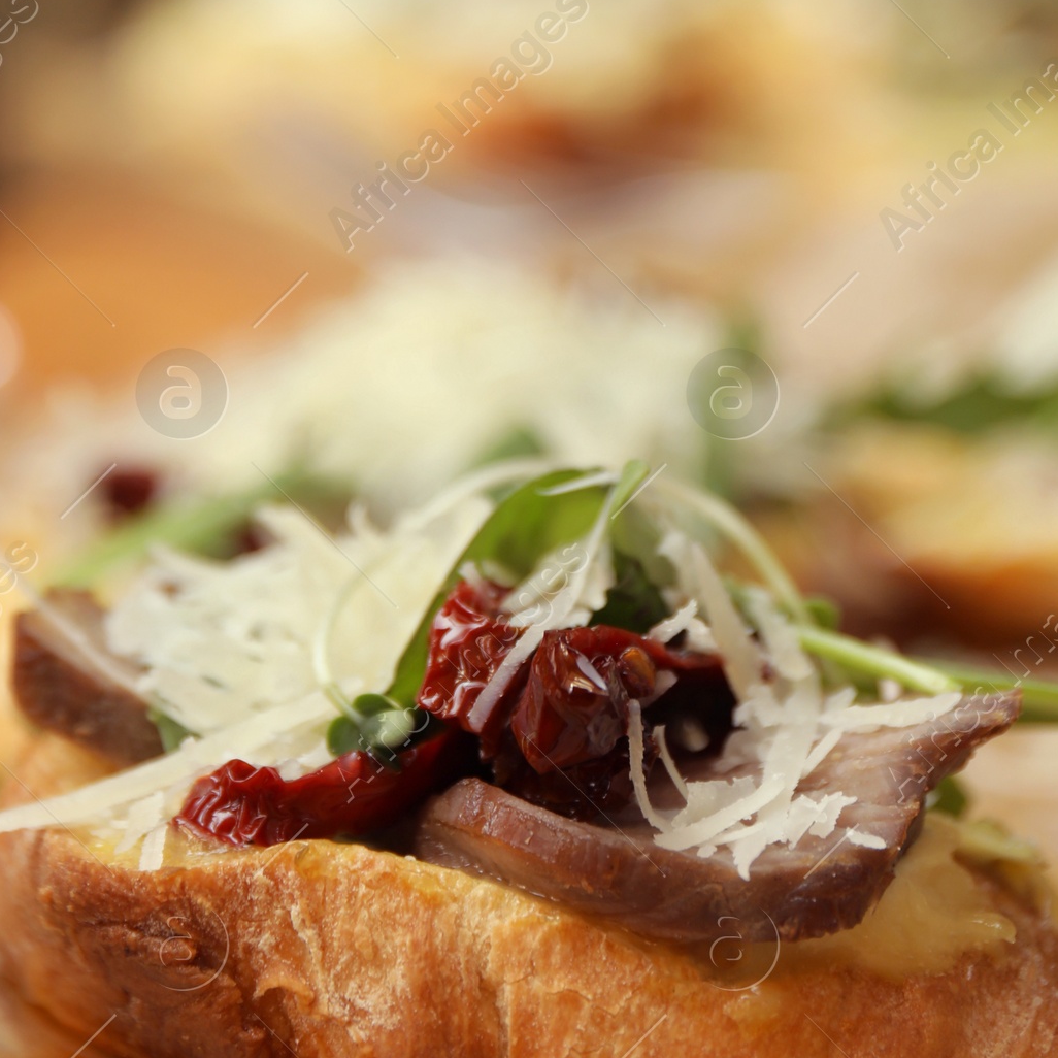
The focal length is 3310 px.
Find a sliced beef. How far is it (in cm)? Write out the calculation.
Location: (715, 884)
Endpoints: (418, 855), (1017, 716)
Size in the image = sqrt((1017 - 418)**2 + (855 - 716)**2) = 615 px
Real size ~ 4.7 cm
Depth = focal length * real size / size in the image = 3310 * 4.7 / 615 = 25.3 cm
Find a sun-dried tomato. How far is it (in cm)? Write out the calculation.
Location: (561, 696)
Endpoints: (425, 673), (727, 726)
Size in the image = sqrt((727 - 425)**2 + (726 - 673)**2) = 307 px
Real size ~ 2.4 cm
Depth = focal length * real size / size in the image = 3310 * 2.4 / 307 = 25.9 cm
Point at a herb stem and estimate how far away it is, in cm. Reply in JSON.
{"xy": [959, 679], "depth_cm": 27.1}
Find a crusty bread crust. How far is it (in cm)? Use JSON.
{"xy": [543, 1016], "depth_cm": 25.4}
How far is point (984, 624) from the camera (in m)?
0.360
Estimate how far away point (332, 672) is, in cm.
27.1
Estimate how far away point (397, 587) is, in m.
0.277
